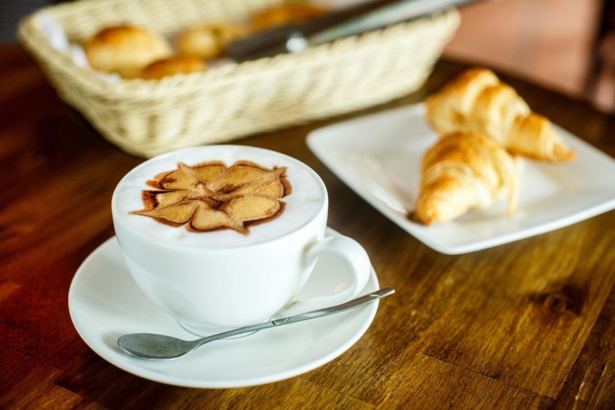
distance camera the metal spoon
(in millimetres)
404
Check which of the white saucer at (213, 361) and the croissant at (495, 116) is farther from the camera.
croissant
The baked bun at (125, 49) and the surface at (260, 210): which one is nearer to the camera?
surface at (260, 210)
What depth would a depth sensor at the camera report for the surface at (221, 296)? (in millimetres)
401
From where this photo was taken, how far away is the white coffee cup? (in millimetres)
385
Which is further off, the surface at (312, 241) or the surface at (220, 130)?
surface at (220, 130)
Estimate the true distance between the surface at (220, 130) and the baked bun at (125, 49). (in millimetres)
108
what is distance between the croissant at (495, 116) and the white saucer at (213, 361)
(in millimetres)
310
